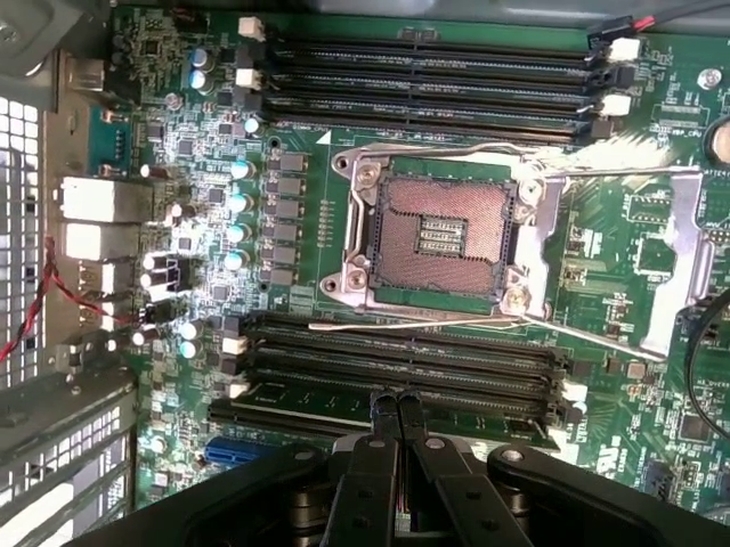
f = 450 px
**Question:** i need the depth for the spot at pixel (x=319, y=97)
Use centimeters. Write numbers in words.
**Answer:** Twenty centimetres

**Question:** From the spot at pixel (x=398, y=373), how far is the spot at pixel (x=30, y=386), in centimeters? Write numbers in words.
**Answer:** Sixteen centimetres

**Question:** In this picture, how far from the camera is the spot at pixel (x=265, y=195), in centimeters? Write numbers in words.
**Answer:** Twenty-one centimetres

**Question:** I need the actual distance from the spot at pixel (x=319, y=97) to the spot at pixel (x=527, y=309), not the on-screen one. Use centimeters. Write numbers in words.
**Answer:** Thirteen centimetres

